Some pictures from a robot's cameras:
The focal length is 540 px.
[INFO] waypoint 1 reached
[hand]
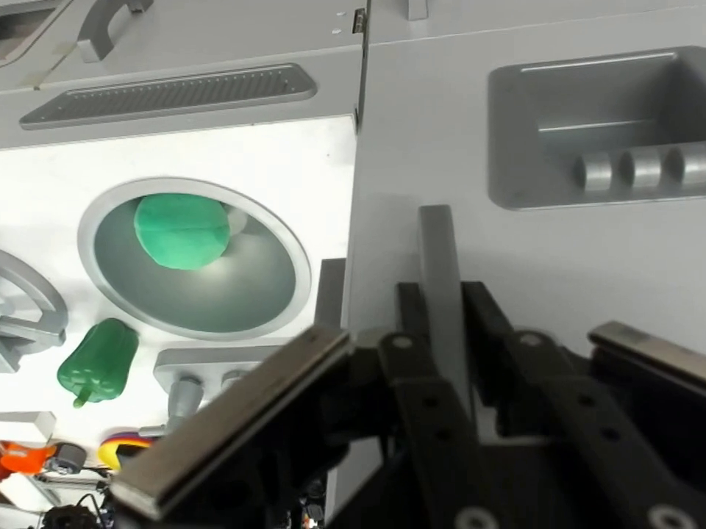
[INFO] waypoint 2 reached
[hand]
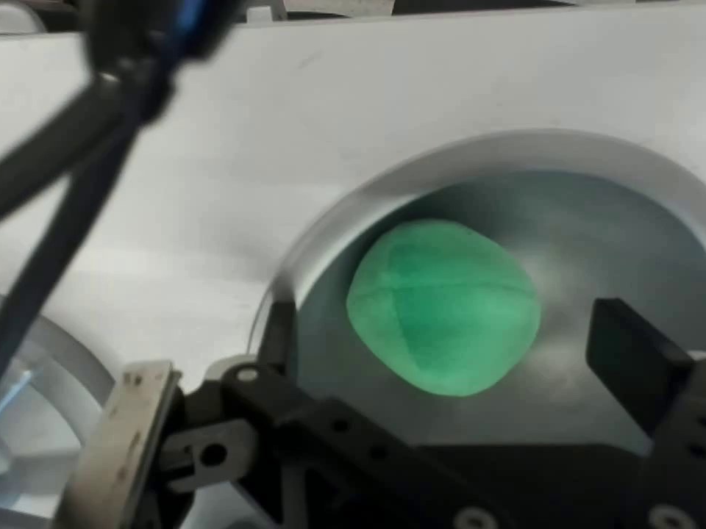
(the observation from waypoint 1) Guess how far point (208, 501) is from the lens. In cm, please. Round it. approx. 8 cm
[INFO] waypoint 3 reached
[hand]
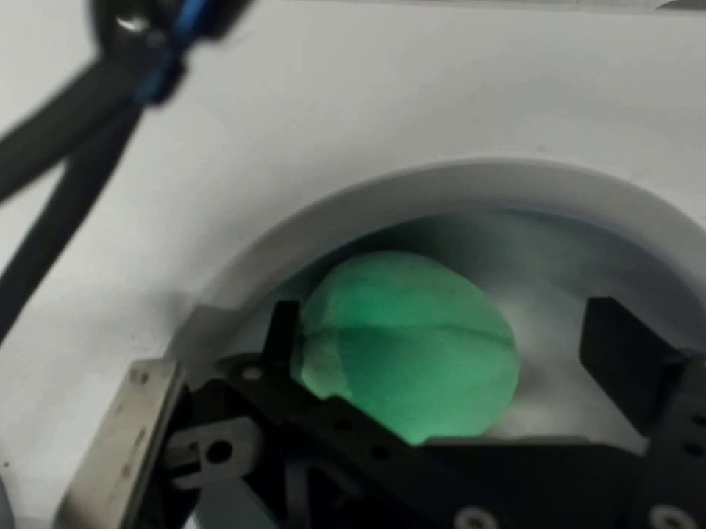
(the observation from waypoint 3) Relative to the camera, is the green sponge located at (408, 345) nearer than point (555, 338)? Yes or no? yes
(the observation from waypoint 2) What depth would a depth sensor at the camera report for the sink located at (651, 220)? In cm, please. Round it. approx. 15 cm
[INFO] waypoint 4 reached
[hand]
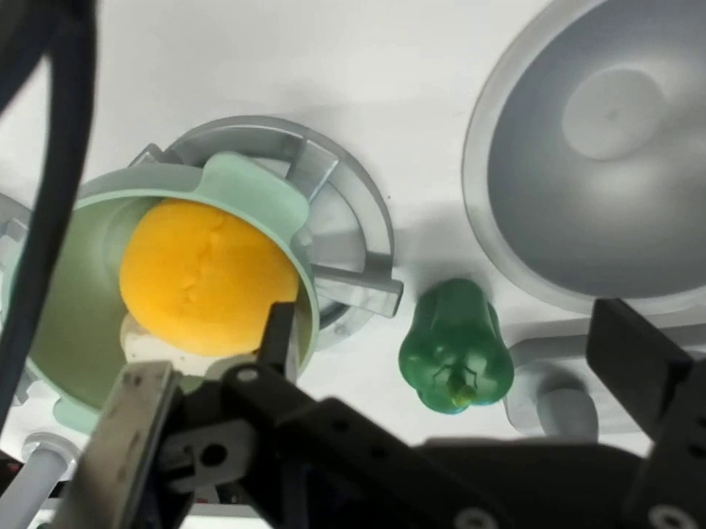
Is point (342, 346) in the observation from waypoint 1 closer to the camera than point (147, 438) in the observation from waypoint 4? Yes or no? no
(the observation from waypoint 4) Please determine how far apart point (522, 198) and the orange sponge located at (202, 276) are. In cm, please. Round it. approx. 15 cm
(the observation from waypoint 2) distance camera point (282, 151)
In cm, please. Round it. approx. 14 cm
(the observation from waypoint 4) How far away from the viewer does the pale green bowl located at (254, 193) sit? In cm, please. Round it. approx. 17 cm
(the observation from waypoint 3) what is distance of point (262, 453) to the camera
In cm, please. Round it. approx. 11 cm
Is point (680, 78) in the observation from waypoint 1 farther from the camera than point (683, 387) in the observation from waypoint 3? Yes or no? yes
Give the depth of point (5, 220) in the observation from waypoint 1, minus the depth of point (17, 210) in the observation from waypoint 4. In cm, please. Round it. 8 cm
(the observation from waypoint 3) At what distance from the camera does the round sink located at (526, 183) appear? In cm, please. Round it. approx. 11 cm
